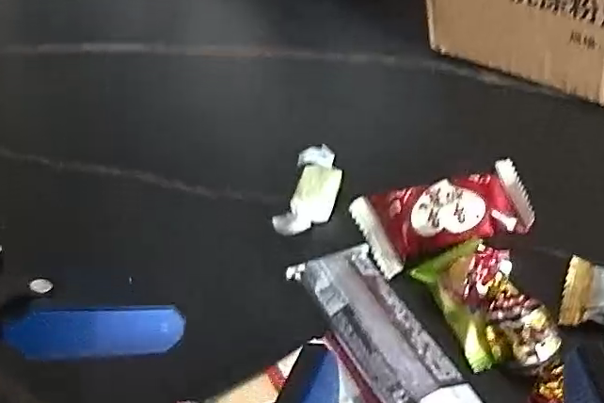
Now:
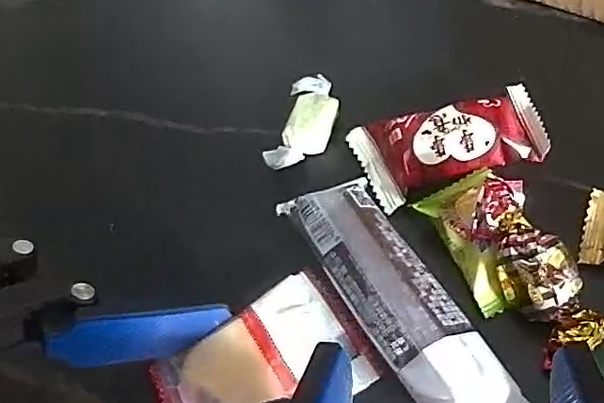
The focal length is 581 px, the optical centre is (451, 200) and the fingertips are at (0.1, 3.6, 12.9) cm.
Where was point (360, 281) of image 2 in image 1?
[364, 339]
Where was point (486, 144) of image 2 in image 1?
[477, 217]
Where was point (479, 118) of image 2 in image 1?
[470, 192]
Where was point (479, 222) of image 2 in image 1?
[470, 288]
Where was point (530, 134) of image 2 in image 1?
[516, 207]
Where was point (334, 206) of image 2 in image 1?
[340, 271]
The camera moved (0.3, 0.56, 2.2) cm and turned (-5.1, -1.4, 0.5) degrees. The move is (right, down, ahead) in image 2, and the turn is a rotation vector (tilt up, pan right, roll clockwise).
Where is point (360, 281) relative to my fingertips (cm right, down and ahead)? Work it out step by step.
In image 1: (364, 339)
Lens distortion: too large to triangulate
Depth ≈ 16.4 cm
Right of the camera = (x − centre x) × depth / focal length = (360 − 451) × 16.4 / 581 = -2.6 cm
Down from the camera = (y − centre y) × depth / focal length = (281 − 200) × 16.4 / 581 = 2.3 cm
From the fingertips = (right, down, depth) − fingertips = (-2.6, 2.3, 16.4) − (0.1, 3.6, 12.9) = (-2.7, -1.3, 3.5) cm
If I closed now, would that point be between the fingertips? no
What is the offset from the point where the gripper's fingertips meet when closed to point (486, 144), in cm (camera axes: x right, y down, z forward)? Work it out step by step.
In image 1: (477, 217)
Lens distortion: small
With the camera's turn undone = (477, 217) rotated by (5.1, 1.4, -0.5) degrees = (491, 165)
Shift in y = 165 − 144 = 21 px
Pixels from centre = 165 − 200 = -35 px
Depth = (focal length × move down − pixels from centre × move ahead) / shift = (581 × 0.56 − (-35) × 2.2) / 21 = (325.36 − (-77)) / 21 = 402.36 / 21 = 19.2 cm
Right of the camera = (x − centre x) × depth / focal length = (486 − 451) × 19.2 / 581 = 1.2 cm
Down from the camera = (y − centre y) × depth / focal length = (144 − 200) × 19.2 / 581 = -1.9 cm
From the fingertips = (right, down, depth) − fingertips = (1.2, -1.9, 19.2) − (0.1, 3.6, 12.9) = (1.1, -5.5, 6.3) cm
If I closed now, would that point be between the fingertips? no
